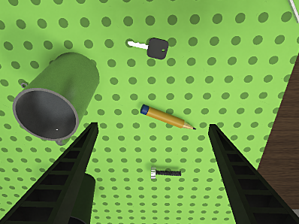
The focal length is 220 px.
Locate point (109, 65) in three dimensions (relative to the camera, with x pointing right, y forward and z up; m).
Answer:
(-0.057, 0.308, 0.066)

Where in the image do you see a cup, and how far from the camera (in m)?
(82, 209), 0.376 m

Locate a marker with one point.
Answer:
[164,117]

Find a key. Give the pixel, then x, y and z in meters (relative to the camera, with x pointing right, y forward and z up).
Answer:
(153,47), at (0.006, 0.289, 0.086)

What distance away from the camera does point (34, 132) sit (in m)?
0.248

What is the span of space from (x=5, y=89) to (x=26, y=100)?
0.397 feet

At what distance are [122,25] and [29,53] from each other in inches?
5.43

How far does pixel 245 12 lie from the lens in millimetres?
265

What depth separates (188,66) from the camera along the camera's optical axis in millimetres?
306

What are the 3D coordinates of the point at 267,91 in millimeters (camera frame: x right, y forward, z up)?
(175, 326, 31)

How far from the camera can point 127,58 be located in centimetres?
30.2

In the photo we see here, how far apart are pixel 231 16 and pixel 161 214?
0.440 meters

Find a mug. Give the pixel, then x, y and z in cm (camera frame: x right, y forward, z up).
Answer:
(51, 109), at (-13.0, 28.7, 0.4)

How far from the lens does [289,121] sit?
1.463 m

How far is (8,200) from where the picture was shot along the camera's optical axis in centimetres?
50.0

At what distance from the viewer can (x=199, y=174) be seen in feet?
1.428

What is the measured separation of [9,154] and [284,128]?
1.608 metres

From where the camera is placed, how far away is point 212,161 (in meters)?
0.414

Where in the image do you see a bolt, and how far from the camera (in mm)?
[164,172], 413 mm

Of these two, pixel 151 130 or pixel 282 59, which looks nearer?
pixel 282 59
